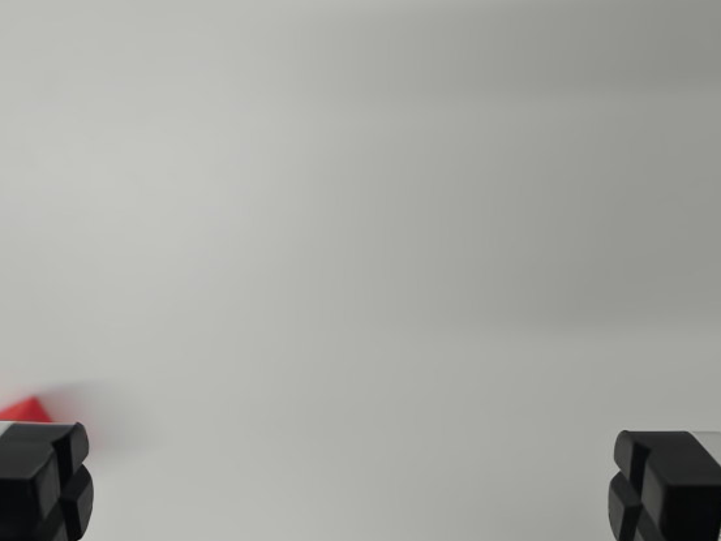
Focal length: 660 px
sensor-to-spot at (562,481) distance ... 46.1 centimeters
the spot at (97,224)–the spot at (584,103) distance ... 30.7 centimeters
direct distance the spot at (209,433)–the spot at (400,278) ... 17.2 centimeters
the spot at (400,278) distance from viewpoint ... 42.3 centimeters
